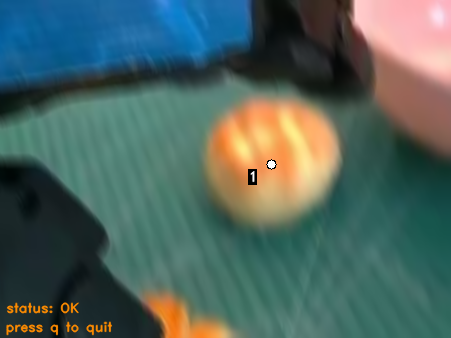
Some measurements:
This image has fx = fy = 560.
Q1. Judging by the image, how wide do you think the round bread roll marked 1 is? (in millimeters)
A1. 75

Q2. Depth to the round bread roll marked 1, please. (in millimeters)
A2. 296

